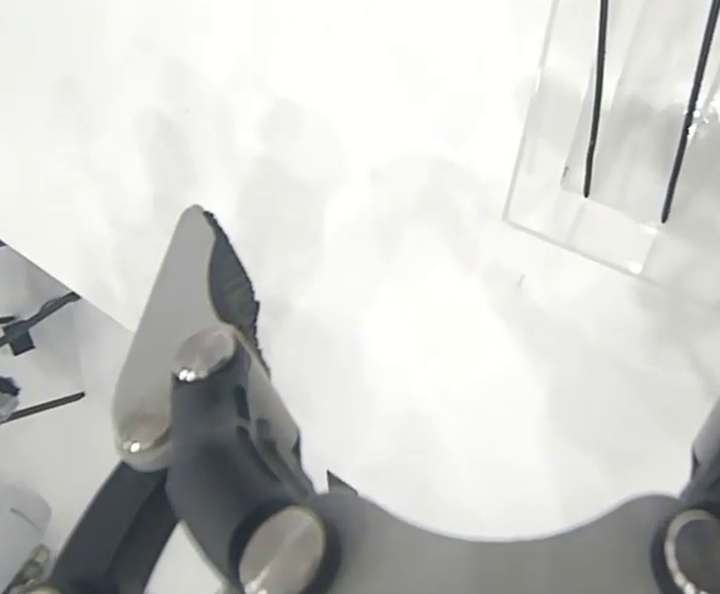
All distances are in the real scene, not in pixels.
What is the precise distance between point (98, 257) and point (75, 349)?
233.3 cm

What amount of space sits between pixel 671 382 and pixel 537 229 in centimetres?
7.7

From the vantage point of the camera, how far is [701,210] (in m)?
0.164

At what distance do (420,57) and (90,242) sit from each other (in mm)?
337

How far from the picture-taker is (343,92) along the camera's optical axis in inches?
9.82

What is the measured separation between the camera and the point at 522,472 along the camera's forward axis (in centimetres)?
27.0

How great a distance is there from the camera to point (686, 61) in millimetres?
147

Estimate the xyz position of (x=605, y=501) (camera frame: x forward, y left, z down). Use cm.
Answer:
(24.3, -10.8, 8.9)

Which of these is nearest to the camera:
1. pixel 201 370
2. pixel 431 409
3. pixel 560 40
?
pixel 201 370

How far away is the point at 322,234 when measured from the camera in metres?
0.297

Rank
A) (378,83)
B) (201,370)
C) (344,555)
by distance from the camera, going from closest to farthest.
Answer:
(344,555), (201,370), (378,83)

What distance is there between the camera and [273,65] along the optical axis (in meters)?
0.272

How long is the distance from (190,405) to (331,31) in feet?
0.659

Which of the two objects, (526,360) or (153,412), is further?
(526,360)

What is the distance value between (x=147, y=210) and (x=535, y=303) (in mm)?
277

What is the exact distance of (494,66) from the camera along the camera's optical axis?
19.4 centimetres

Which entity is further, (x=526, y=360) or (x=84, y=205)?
(x=84, y=205)

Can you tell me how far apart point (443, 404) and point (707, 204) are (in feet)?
0.538

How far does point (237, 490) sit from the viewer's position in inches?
3.12

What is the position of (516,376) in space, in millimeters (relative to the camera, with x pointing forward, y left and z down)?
(248, -71, 35)

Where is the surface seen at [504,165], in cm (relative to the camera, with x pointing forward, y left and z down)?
(20.9, -5.8, -5.1)

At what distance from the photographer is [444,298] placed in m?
0.258

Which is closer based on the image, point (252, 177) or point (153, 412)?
point (153, 412)
